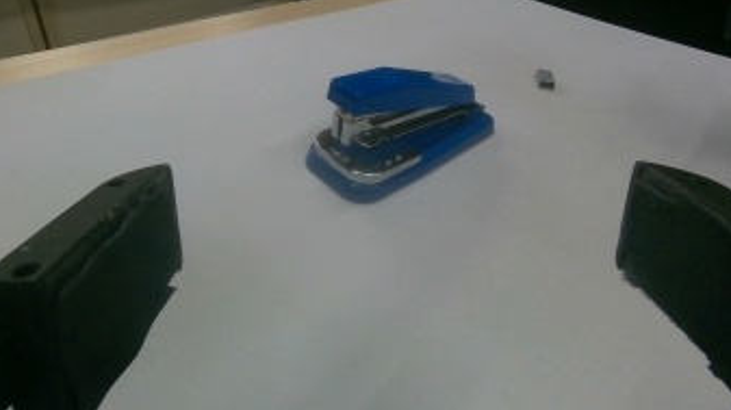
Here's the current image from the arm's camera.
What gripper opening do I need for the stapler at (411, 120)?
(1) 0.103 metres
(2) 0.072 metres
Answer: 2
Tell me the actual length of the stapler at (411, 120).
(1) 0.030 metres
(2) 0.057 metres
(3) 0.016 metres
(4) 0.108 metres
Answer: 4
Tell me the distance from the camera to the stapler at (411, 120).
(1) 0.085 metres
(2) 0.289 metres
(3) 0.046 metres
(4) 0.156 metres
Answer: 2
